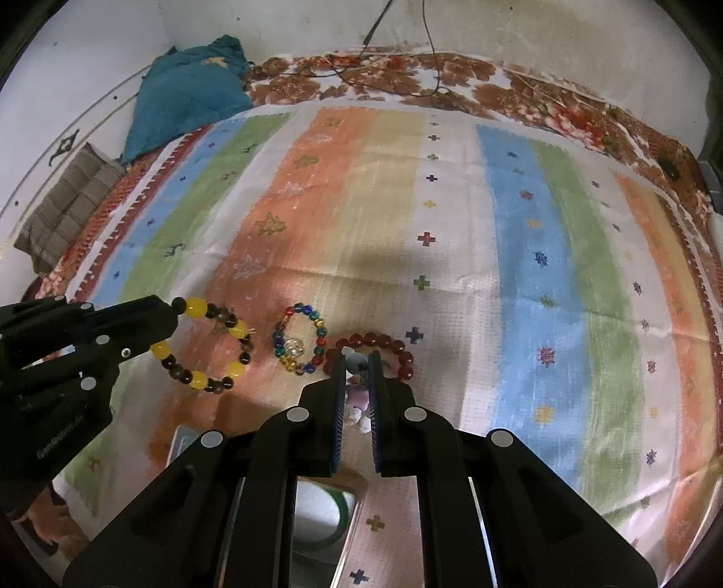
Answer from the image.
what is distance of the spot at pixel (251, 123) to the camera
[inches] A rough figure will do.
20 inches
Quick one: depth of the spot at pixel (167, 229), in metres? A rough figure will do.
0.36 metres
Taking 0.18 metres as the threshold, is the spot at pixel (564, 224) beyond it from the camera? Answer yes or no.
yes
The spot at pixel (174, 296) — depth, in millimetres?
290 millimetres
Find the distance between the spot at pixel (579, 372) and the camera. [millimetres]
212 millimetres
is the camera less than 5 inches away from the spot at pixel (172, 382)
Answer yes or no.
no
